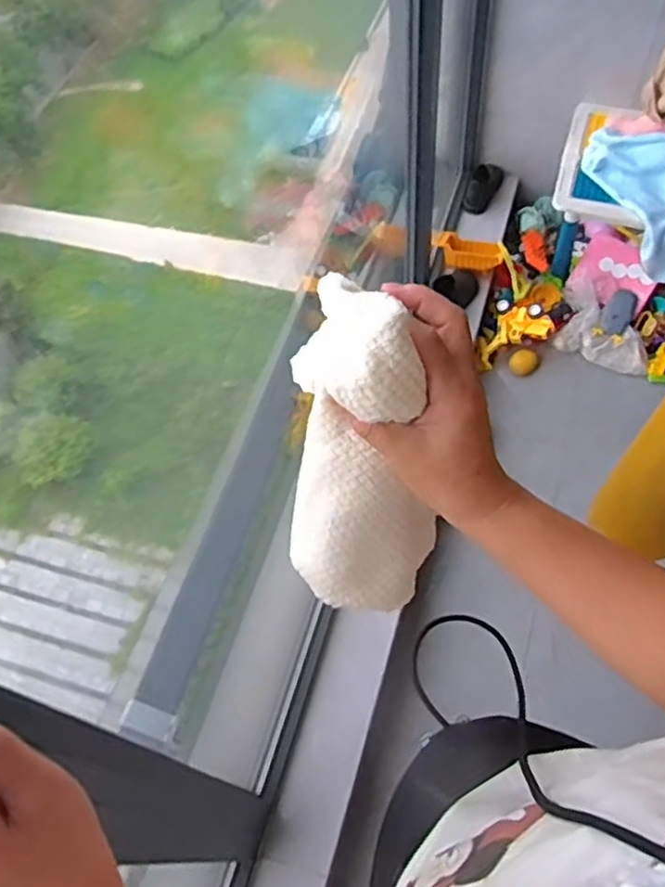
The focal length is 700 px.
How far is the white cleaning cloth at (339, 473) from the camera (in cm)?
44.3
